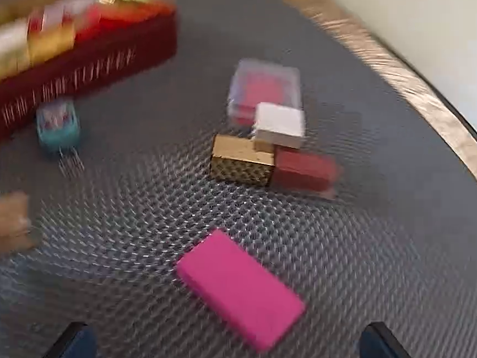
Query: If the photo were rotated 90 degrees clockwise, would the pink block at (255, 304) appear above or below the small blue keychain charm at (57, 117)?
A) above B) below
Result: B)
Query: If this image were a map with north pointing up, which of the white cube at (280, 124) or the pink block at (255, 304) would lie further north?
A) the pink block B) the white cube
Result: B)
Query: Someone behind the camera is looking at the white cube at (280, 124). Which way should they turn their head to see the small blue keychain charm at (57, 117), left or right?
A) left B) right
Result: A)
